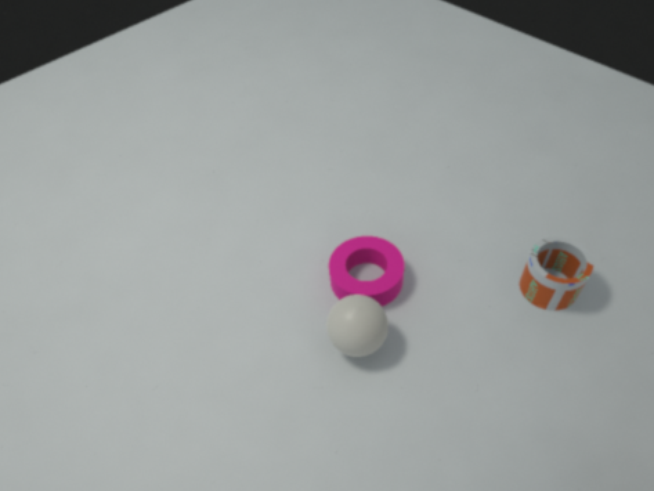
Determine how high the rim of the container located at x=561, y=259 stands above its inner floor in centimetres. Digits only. 3.2
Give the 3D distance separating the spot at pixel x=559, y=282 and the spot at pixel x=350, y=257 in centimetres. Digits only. 15.1
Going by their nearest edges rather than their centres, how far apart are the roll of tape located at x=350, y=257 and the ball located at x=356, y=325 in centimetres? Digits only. 0.6
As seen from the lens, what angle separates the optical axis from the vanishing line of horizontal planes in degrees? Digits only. 49
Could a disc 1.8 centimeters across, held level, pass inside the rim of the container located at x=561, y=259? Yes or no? Yes
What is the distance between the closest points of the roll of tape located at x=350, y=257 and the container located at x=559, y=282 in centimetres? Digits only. 8.9
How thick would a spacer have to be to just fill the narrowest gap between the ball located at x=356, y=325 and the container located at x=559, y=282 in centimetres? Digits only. 10.9
